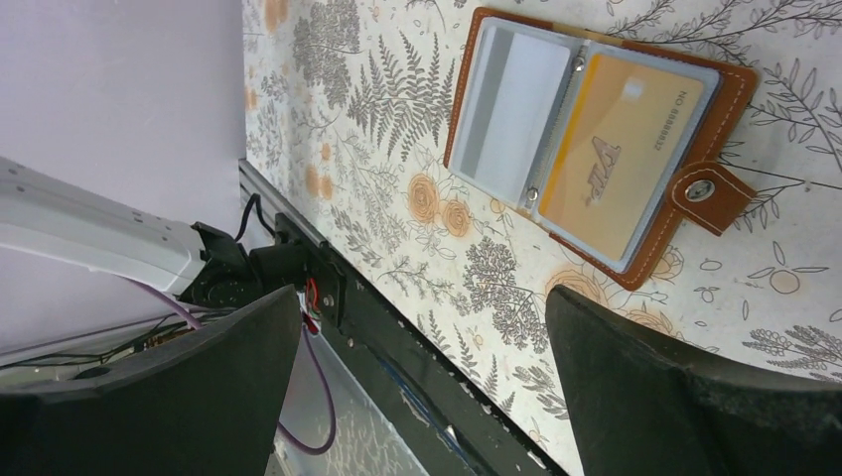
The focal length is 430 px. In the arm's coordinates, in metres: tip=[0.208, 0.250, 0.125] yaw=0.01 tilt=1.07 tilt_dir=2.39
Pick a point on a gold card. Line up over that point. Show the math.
Gold card: pixel (635, 103)
Spot straight below the gripper: (601, 247)
Gap right in the image ≈ 0.012 m
Gap up in the image ≈ 0.068 m
Image right, in the arm's axes = (cos(yaw), sin(yaw)) = (cos(0.01), sin(0.01)) = (1.000, 0.010)
Image up, in the arm's axes = (-sin(yaw), cos(yaw)) = (-0.010, 1.000)
Move = gap right × image right + gap up × image up = 0.012 × (1.000, 0.010) + 0.068 × (-0.010, 1.000) = (0.011, 0.068) m
Goal = tip + move = (0.208, 0.250) + (0.011, 0.068) = (0.219, 0.318) m
Distance to move = √(0.011² + 0.068²) = 0.069 m
Lined up already (within 0.02 m)? 0.069 ≥ 0.02, so no
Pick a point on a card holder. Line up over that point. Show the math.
Card holder: pixel (595, 118)
Spot straight below the gripper: (601, 247)
Gap right in the image ≈ -0.007 m
Gap up in the image ≈ 0.063 m
Image right, in the arm's axes = (cos(yaw), sin(yaw)) = (cos(0.01), sin(0.01)) = (1.000, 0.010)
Image up, in the arm's axes = (-sin(yaw), cos(yaw)) = (-0.010, 1.000)
Move = gap right × image right + gap up × image up = -0.007 × (1.000, 0.010) + 0.063 × (-0.010, 1.000) = (-0.008, 0.063) m
Goal = tip + move = (0.208, 0.250) + (-0.008, 0.063) = (0.200, 0.313) m
Distance to move = √((-0.008)² + 0.063²) = 0.064 m
Lined up already (within 0.02 m)? 0.064 ≥ 0.02, so no
